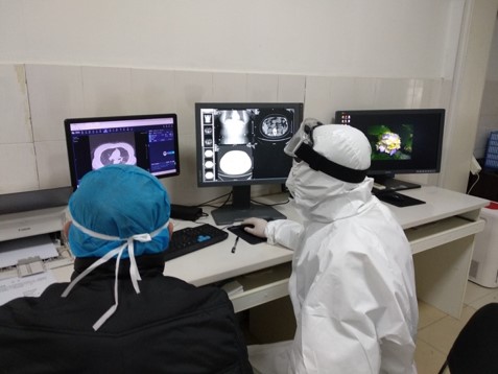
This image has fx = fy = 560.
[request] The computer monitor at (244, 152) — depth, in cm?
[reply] 224.9 cm
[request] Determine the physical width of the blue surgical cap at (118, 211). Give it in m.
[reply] 0.218 m
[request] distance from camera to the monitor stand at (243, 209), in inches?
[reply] 91.6 in
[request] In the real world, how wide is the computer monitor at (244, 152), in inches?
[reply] 19.5 in
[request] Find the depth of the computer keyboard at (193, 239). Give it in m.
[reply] 1.962 m
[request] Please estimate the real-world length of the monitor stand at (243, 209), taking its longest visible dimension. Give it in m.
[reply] 0.295 m
